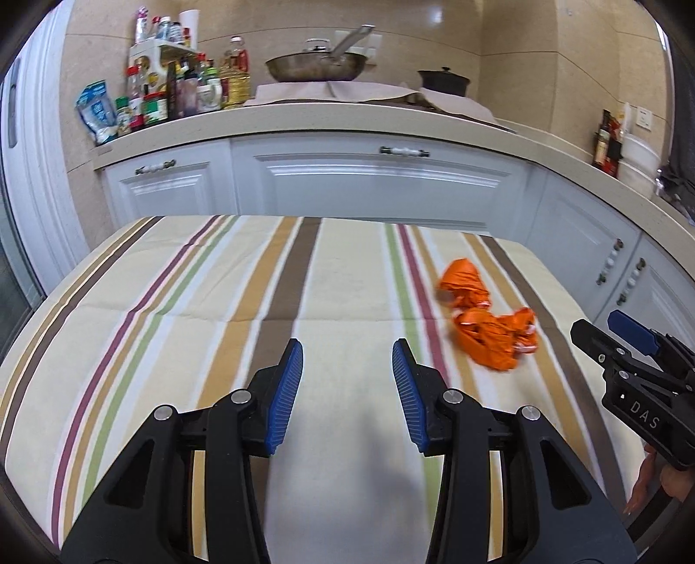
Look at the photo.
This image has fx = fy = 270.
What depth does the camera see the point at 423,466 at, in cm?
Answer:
13.4 cm
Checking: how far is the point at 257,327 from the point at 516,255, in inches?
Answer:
14.6 in
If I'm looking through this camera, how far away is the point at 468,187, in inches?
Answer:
24.2 in
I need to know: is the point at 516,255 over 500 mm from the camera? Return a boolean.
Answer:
false
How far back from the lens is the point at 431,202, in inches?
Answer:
24.8 in
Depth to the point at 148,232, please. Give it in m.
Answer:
0.359 m
